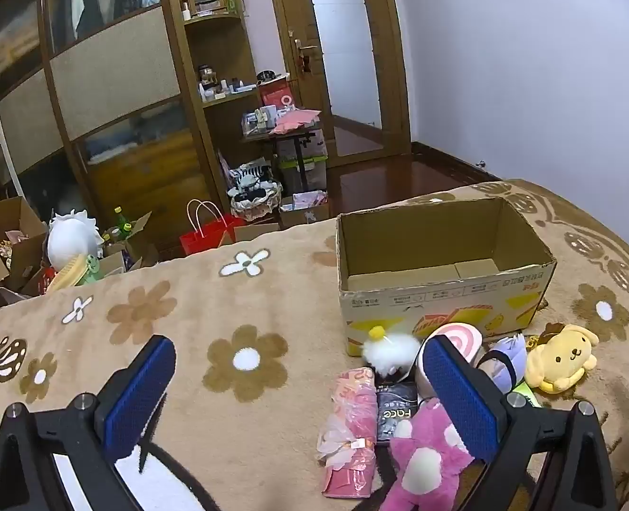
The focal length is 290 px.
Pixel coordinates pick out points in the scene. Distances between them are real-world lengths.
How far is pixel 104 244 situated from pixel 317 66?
5.641 ft

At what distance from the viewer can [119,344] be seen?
38.8 cm

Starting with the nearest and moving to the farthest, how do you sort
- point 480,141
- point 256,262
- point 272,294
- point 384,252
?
point 384,252
point 272,294
point 256,262
point 480,141

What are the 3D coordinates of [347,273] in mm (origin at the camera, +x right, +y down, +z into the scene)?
(50, 27, 434)

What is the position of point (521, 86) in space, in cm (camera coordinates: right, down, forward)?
(109.3, -86.7, 104.2)

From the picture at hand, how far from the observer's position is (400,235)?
0.392 meters

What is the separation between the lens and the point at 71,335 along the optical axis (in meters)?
0.408

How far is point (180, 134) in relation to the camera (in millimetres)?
1269

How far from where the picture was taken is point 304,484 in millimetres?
217

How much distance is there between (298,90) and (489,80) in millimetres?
1247

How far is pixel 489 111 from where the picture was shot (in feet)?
4.465

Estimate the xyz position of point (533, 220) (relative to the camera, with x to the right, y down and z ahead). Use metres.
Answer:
(0.445, -0.068, 0.470)

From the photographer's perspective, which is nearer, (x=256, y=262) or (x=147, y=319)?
(x=147, y=319)

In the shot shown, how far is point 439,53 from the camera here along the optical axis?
151.3cm

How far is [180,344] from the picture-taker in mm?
381

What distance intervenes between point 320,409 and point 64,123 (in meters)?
1.631

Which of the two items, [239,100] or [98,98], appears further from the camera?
[239,100]

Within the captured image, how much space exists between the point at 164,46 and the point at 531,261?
1495mm

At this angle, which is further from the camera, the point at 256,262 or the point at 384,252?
the point at 256,262

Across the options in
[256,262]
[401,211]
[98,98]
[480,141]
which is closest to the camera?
[401,211]

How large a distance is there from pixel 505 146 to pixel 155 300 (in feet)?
5.890

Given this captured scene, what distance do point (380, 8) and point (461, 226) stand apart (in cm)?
216.5

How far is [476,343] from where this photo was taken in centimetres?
25.8
